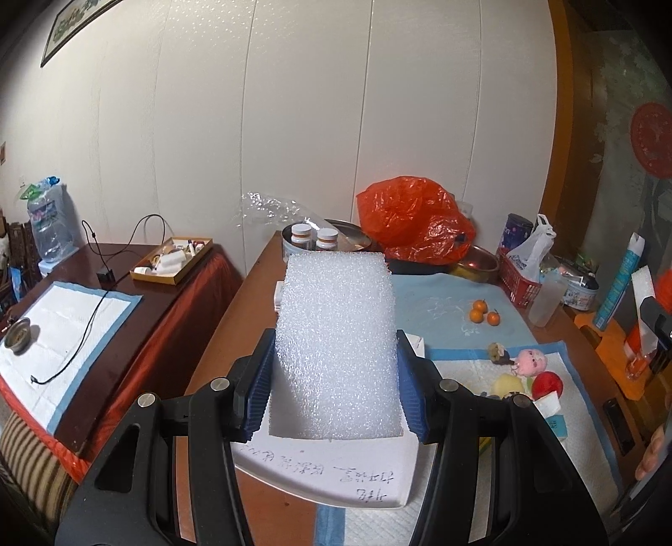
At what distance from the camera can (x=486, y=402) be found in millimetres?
64

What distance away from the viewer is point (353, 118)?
70.7 cm

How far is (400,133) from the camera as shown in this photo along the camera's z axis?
724 mm

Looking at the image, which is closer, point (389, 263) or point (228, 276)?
point (389, 263)

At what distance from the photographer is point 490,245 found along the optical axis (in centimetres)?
89.8

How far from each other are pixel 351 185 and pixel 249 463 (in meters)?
0.799

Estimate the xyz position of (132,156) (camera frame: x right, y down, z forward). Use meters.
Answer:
(-0.831, -0.489, 0.747)

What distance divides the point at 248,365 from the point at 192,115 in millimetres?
968

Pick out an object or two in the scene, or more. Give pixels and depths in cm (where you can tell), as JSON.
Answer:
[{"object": "orange plastic bag", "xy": [414, 220], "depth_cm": 62.6}, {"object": "red ball", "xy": [547, 382]}, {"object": "long wooden table", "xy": [251, 294], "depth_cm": 57.1}, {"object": "pink plush doll", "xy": [529, 362], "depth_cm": 38.1}, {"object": "white rectangular foam block", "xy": [337, 344], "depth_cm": 10.9}]

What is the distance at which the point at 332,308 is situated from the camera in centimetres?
12.1

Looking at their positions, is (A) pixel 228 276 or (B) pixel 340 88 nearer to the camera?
(B) pixel 340 88

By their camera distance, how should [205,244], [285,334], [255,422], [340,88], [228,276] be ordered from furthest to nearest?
[228,276]
[205,244]
[340,88]
[285,334]
[255,422]

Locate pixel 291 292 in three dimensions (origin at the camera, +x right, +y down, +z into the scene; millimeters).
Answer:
(-21, 9, 127)

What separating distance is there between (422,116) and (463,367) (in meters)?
0.737

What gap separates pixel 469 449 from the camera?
0.045 meters

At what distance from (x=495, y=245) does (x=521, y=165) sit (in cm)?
34.5

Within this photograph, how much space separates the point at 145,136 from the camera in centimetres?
71.1

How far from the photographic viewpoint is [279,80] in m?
0.643
